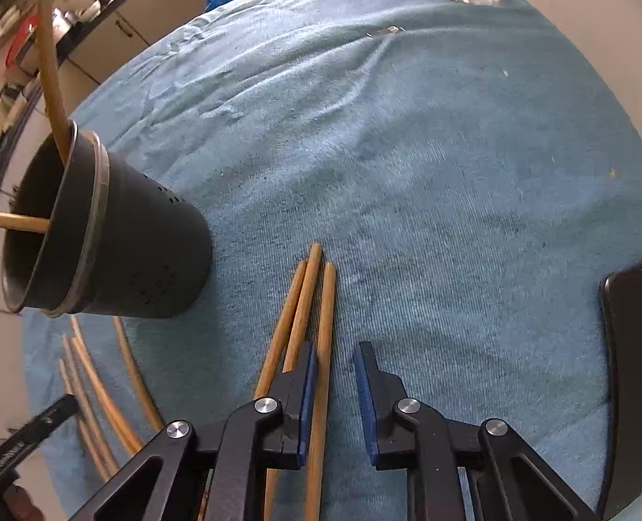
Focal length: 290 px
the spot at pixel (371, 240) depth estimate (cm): 13.5
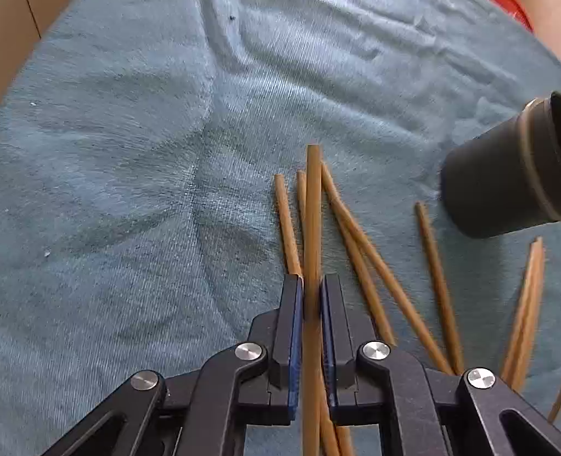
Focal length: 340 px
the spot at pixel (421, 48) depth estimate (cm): 25.6
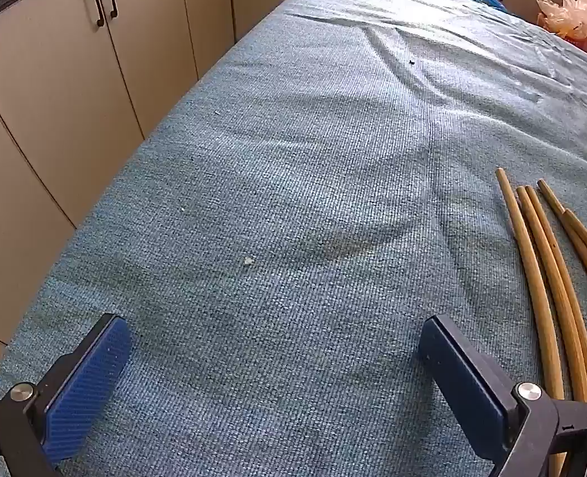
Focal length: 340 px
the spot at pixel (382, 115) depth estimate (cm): 17.8
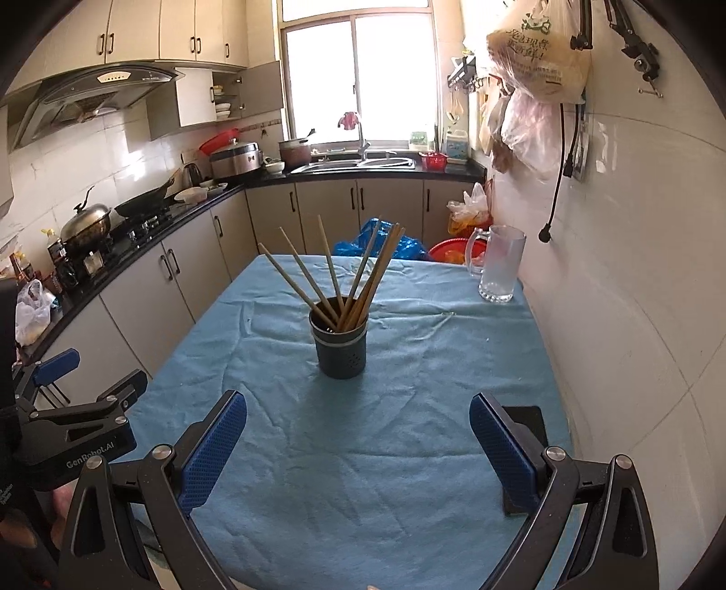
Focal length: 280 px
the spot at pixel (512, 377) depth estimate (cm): 39.3
